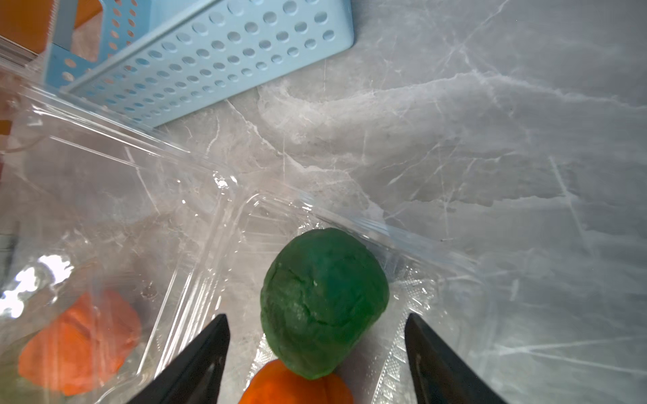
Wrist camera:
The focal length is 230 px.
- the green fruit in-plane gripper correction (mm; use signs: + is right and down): (+2, -11)
